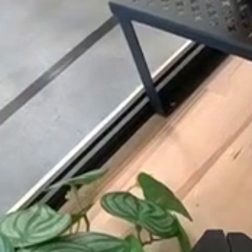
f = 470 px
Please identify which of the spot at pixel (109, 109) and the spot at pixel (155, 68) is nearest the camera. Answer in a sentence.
The spot at pixel (155, 68) is closer.
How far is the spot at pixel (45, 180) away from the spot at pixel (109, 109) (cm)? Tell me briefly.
Around 139.7 centimetres, point to point.
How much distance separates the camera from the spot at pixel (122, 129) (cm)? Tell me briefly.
Around 48.0 centimetres.
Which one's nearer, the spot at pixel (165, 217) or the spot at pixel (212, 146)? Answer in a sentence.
The spot at pixel (165, 217) is nearer.
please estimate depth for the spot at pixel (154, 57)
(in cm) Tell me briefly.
Around 50.8 centimetres.
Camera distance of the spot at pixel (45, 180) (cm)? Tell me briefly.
About 46.2 centimetres from the camera.
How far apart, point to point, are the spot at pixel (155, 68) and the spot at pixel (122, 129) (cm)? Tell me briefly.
About 7.3 centimetres.
